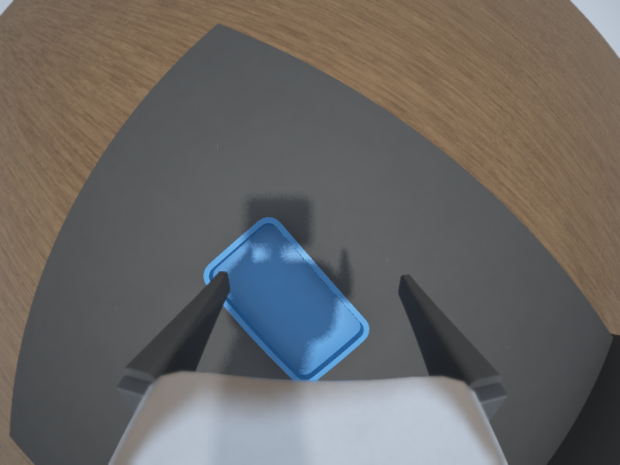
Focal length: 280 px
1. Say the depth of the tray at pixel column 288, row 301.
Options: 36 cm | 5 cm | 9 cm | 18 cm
36 cm
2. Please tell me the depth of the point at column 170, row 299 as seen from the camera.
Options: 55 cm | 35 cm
35 cm
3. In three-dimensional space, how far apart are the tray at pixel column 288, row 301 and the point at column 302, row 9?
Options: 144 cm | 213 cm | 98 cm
144 cm
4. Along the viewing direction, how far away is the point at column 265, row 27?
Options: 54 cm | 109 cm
109 cm
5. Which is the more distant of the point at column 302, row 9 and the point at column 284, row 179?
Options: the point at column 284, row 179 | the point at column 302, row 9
the point at column 302, row 9
